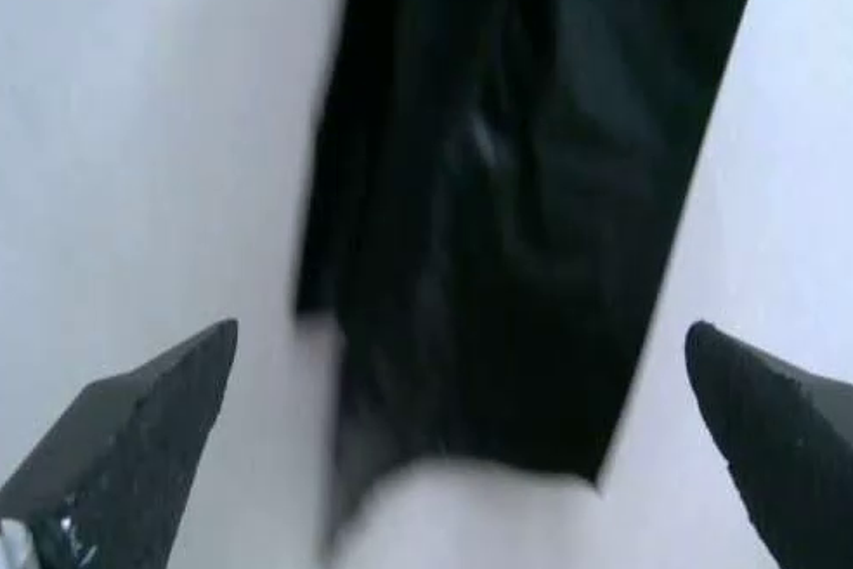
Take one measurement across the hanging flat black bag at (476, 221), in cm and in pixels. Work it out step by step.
Actual size ≈ 27.0 cm
Edges: (311, 188), (668, 259)
Apparent size = √((668 - 311)² + (259 - 188)²) = 364 px
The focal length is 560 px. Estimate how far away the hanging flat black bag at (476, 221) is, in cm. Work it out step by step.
Distance from the camera = focal length × actual size / apparent size = 560 × 27.0 / 364 = 41.5 cm
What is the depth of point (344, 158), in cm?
38.5
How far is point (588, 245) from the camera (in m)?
0.420
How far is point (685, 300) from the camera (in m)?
0.519
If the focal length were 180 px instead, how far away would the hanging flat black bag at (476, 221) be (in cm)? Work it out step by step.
Distance from the camera = focal length × actual size / apparent size = 180 × 27.0 / 364 = 13.4 cm
